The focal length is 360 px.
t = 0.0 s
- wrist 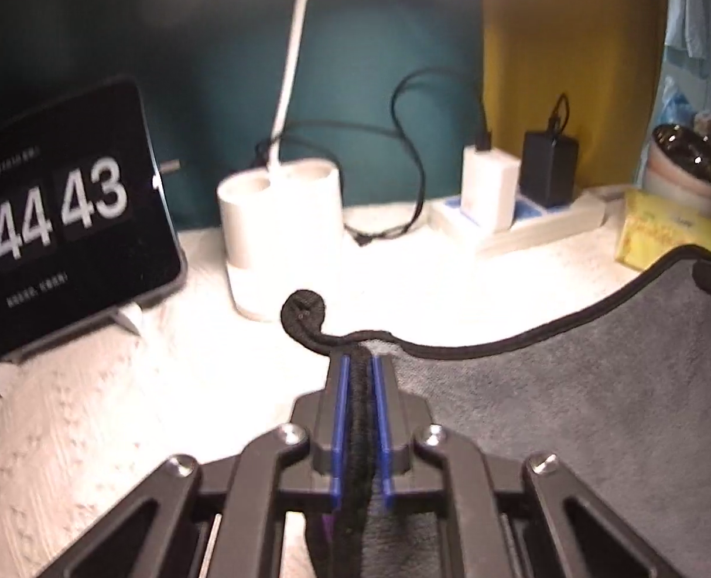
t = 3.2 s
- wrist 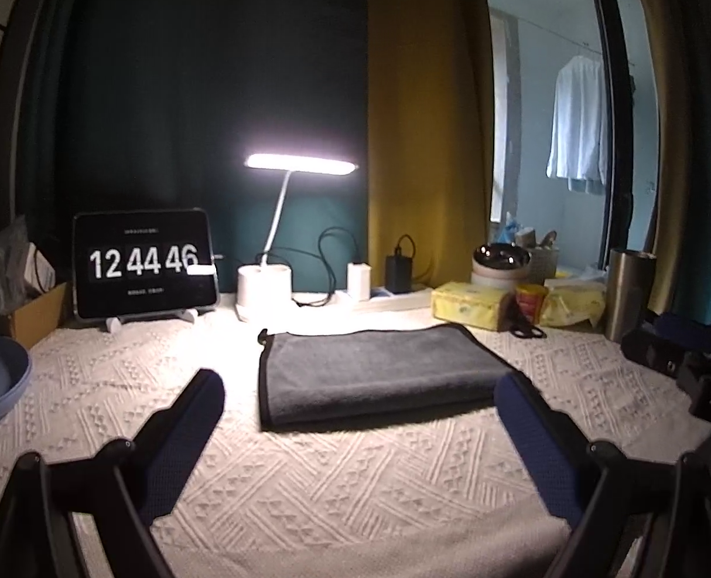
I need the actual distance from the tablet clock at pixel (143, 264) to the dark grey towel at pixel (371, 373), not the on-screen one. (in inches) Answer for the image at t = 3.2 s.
15.7 inches.
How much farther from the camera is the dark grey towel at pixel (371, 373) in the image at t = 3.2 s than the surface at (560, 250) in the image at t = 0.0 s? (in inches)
4.8 inches.
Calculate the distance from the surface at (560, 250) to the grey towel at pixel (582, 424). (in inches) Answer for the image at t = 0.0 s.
7.1 inches.
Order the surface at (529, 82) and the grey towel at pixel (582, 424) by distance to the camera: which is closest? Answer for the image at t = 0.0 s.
The grey towel at pixel (582, 424).
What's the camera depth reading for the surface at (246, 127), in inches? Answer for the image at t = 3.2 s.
22.1 inches.
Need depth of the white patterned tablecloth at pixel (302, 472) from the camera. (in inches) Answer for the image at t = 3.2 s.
10.1 inches.
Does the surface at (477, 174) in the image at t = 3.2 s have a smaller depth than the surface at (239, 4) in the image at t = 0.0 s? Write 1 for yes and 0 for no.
0
